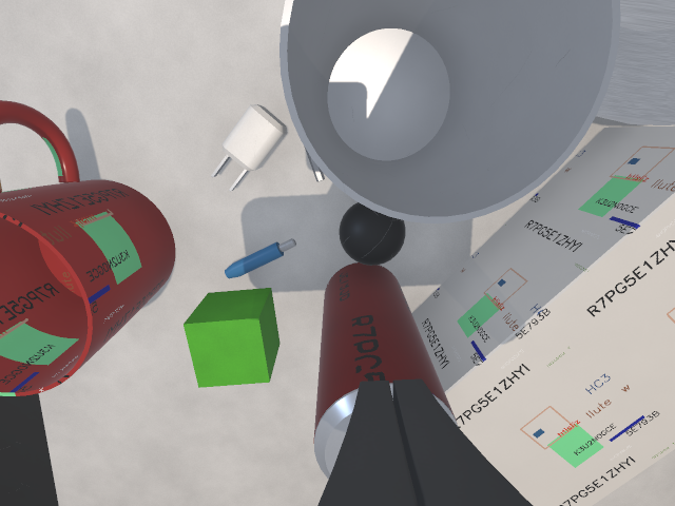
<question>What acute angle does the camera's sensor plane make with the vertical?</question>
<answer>About 72°</answer>
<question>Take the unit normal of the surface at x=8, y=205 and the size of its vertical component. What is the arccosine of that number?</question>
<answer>About 90°</answer>
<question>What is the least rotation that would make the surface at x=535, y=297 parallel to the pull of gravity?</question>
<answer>About 0°</answer>
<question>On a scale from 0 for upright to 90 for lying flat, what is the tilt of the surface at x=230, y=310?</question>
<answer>About 0°</answer>
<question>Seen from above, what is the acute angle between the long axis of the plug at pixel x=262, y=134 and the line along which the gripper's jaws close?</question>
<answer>About 47°</answer>
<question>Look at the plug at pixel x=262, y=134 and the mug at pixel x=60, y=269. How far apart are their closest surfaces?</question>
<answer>About 4.6 centimeters</answer>
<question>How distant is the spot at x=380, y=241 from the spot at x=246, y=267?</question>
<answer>About 9.1 centimeters</answer>
